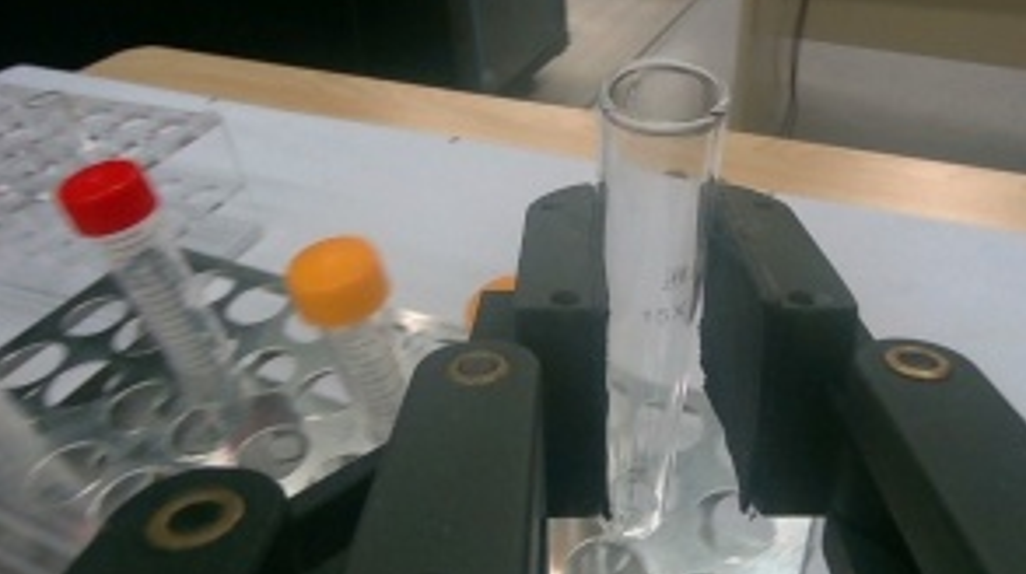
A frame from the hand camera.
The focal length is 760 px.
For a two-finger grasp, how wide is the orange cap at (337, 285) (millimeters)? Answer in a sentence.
The width across the orange cap at (337, 285) works out to 21 millimetres.

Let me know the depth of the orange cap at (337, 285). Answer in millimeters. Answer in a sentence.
Looking through the camera, the orange cap at (337, 285) is about 166 millimetres away.

